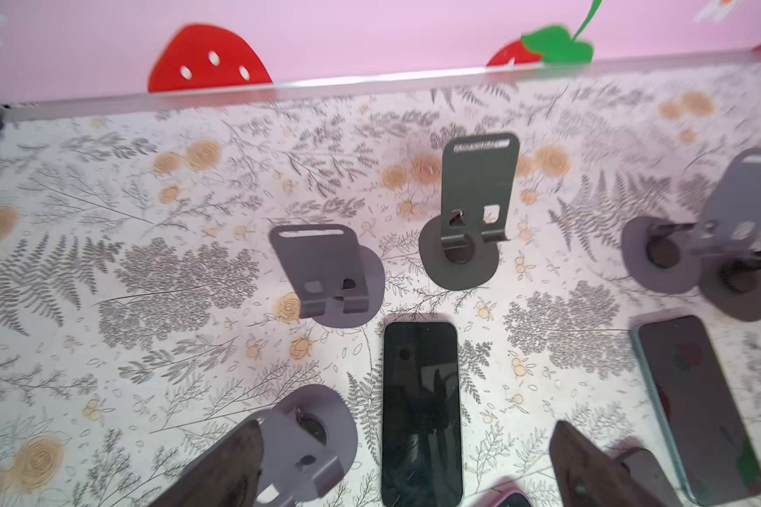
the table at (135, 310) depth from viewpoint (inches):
11.5
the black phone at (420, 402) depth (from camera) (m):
0.270
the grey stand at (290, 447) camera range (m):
0.189
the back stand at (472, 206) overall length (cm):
14.7
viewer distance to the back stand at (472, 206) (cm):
23.4
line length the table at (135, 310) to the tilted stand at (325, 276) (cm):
21.7
